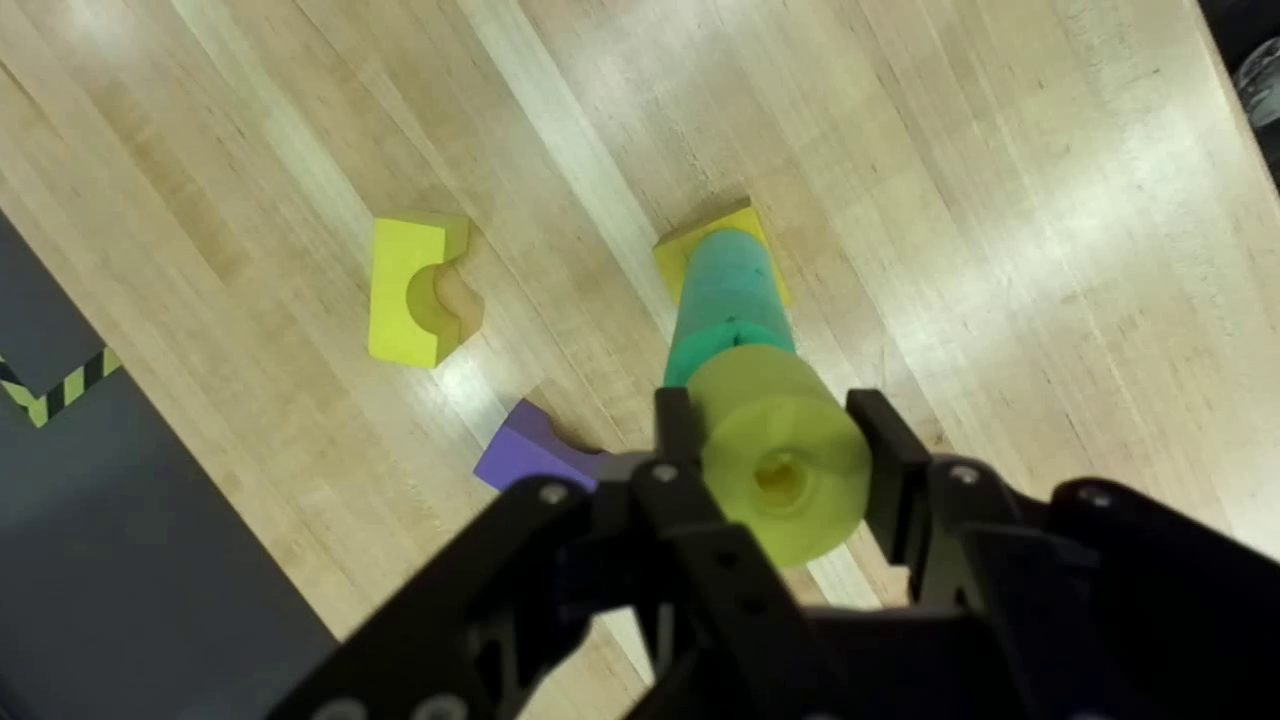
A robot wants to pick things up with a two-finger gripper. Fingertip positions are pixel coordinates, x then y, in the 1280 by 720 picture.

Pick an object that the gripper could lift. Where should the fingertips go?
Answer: [[361, 289], [495, 315]]

